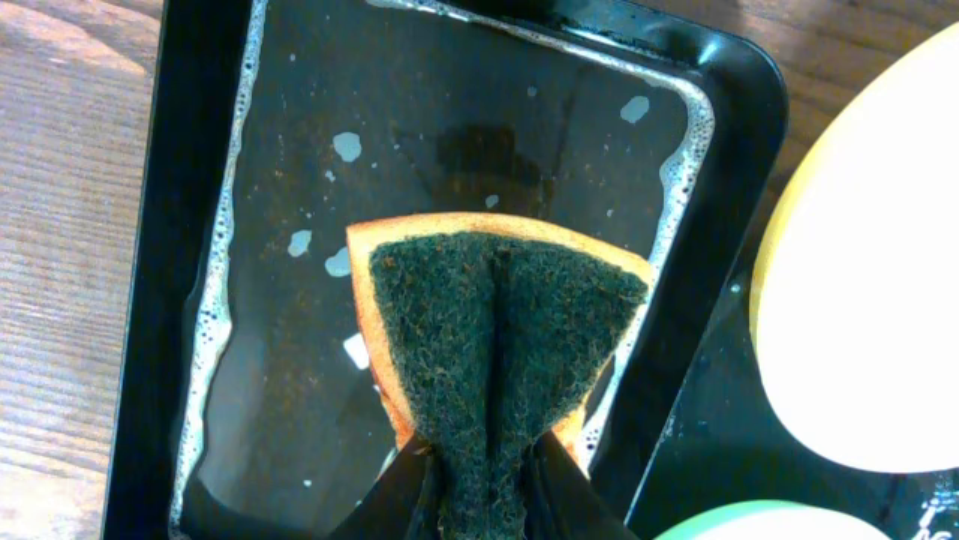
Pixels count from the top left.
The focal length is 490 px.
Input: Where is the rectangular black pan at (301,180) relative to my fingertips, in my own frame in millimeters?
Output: 68 millimeters to the left, 22 millimeters up, 109 millimeters forward
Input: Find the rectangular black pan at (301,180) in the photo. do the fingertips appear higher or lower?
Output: lower
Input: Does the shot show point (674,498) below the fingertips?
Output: yes
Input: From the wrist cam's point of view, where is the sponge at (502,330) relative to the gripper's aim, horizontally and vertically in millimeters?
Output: 4 millimeters to the right, 24 millimeters up
